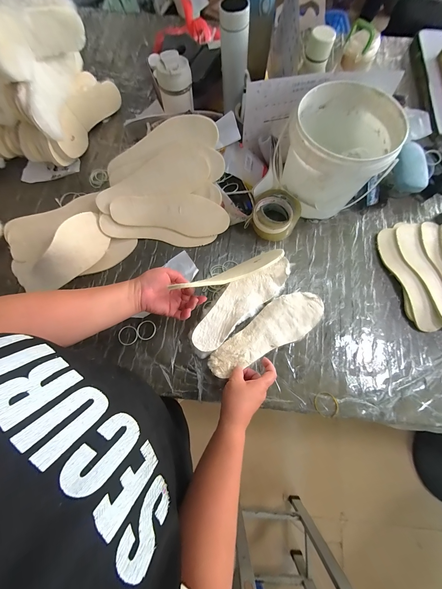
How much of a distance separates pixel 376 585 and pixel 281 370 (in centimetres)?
118.1

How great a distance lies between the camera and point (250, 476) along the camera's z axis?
1055 millimetres

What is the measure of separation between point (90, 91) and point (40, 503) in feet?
2.92

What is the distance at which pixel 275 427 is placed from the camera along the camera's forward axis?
116.2 centimetres

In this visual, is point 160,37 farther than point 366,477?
No

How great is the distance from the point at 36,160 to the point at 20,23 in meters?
0.26

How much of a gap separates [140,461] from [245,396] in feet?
0.69

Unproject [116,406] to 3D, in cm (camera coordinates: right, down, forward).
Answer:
(-10.3, 11.1, 23.1)

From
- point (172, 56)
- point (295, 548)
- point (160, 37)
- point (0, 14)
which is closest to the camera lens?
point (0, 14)

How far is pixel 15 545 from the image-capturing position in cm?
13.5

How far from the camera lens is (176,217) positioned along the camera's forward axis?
0.57 meters

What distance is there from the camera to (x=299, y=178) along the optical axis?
0.53 metres

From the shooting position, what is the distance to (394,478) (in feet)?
3.42

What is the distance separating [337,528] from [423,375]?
1.00 m

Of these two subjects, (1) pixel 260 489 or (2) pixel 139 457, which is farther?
(1) pixel 260 489

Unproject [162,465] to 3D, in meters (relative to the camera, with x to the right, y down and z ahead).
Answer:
(-0.058, 0.171, 0.232)

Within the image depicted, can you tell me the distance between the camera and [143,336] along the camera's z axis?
0.51 meters

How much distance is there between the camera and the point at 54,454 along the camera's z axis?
0.18m

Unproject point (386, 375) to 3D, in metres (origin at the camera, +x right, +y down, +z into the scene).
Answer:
(0.347, 0.170, 0.487)

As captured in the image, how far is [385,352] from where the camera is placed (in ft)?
1.65

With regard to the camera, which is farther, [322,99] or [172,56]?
[172,56]

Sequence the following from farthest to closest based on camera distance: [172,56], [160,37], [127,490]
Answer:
[160,37] → [172,56] → [127,490]

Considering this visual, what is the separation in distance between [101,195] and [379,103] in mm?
631
